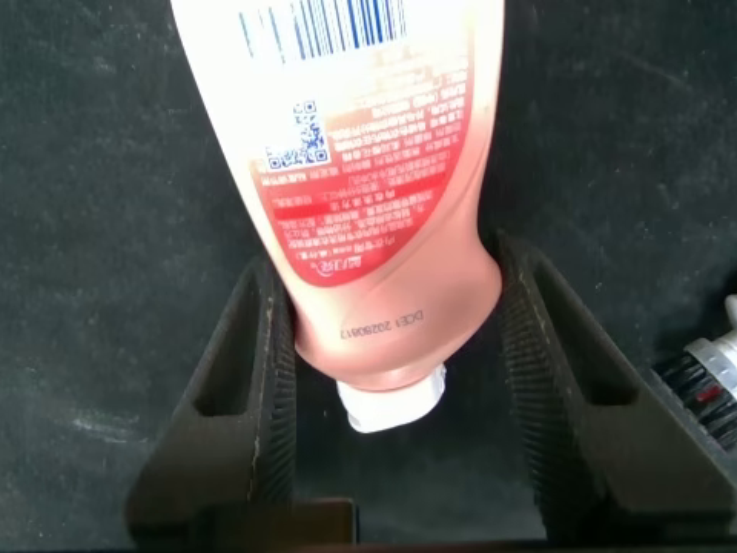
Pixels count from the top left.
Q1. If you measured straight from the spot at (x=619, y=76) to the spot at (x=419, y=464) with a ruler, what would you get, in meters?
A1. About 0.131 meters.

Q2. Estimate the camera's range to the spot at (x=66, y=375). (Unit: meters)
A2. About 0.140 meters.

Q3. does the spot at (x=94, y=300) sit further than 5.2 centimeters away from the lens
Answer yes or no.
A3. Yes.

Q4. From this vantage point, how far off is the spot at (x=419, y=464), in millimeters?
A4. About 172 millimeters.

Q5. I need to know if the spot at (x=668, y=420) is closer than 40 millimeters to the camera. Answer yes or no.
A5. No.

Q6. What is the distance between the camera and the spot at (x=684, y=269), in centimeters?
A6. About 13.8 centimeters.

